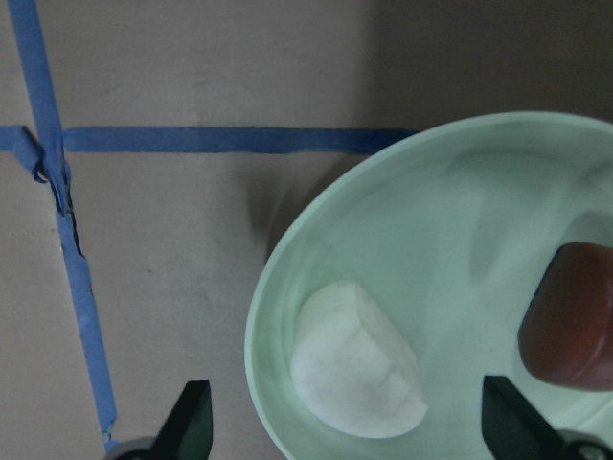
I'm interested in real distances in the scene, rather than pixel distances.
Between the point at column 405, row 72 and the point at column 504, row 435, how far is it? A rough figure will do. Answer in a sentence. The distance of the point at column 504, row 435 from the point at column 405, row 72 is about 0.13 m.
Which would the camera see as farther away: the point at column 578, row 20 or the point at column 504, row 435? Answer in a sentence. Depth comparison of the point at column 578, row 20 and the point at column 504, row 435: the farther is the point at column 578, row 20.
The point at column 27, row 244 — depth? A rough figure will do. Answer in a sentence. As far as I can tell, the point at column 27, row 244 is 0.19 m from the camera.
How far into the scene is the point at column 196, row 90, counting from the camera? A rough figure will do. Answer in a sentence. The camera is separated from the point at column 196, row 90 by 0.17 m.
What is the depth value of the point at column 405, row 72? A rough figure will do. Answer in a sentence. The depth at the point at column 405, row 72 is 0.16 m.
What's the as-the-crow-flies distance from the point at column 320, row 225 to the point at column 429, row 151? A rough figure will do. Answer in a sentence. The actual distance between the point at column 320, row 225 and the point at column 429, row 151 is close to 0.05 m.
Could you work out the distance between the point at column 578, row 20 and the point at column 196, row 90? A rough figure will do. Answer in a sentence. From the point at column 578, row 20 to the point at column 196, row 90 it is 0.14 m.
